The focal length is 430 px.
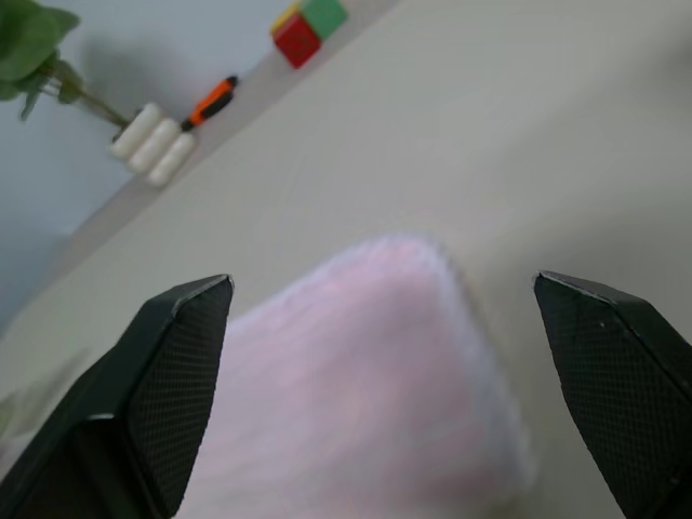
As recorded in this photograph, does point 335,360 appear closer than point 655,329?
No

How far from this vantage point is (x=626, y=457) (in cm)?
6.8

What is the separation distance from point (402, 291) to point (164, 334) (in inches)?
5.18

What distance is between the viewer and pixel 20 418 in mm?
418

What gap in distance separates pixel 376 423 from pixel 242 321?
0.391ft

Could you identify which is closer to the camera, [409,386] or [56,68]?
[409,386]

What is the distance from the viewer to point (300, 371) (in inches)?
7.82

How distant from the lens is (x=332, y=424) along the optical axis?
0.560 feet

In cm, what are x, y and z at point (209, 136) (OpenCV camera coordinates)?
(-17.6, -16.3, 56.6)

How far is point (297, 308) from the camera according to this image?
0.732ft

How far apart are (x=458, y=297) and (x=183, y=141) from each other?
0.512 metres

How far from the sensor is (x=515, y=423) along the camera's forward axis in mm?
124

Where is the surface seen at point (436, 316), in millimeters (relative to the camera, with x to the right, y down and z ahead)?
(37, 22, 167)

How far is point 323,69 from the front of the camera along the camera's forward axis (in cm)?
41.5

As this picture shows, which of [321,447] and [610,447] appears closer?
[610,447]

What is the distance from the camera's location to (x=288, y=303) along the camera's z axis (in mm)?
231

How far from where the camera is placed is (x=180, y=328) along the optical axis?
0.230 feet

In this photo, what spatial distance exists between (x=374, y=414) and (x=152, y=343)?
0.375 ft

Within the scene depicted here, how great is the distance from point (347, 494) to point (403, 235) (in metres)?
0.113

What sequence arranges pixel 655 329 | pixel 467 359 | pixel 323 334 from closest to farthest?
pixel 655 329
pixel 467 359
pixel 323 334

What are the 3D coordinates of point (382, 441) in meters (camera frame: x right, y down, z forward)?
(0.015, 0.065, 0.152)

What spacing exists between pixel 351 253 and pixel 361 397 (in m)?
0.078

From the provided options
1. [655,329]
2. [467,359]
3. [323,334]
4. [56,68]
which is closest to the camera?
[655,329]
